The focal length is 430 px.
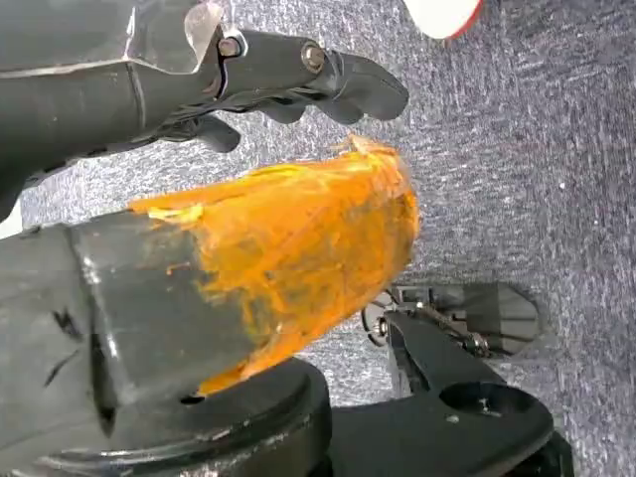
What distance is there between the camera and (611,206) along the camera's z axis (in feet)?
1.64

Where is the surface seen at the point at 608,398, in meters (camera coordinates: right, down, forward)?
(0.341, 0.189, 0.517)

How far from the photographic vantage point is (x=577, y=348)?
528 millimetres

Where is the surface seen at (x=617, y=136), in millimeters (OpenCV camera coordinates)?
(334, -114, 494)

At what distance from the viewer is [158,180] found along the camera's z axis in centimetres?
87.8

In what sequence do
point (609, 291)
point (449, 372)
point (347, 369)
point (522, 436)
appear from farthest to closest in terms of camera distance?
point (347, 369), point (609, 291), point (449, 372), point (522, 436)

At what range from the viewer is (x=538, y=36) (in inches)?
20.57

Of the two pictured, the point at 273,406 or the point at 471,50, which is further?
the point at 471,50

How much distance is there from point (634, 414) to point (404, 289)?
293mm

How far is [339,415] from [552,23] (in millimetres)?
525

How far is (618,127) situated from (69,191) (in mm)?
1116

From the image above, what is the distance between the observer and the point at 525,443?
0.20 meters

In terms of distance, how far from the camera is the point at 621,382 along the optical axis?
50.9cm

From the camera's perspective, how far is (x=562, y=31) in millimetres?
510

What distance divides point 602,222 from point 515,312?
0.14 m

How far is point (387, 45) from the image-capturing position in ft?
2.02

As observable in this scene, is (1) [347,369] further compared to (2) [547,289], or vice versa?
(1) [347,369]

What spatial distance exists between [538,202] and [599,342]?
17.9 centimetres

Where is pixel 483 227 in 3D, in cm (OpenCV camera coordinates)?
(21.5, -1.5, 57.0)

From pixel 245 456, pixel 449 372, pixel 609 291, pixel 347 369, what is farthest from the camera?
pixel 347 369

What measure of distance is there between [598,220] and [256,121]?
0.52m

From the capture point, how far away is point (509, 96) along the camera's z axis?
1.784ft

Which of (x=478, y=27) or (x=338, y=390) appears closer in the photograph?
(x=478, y=27)
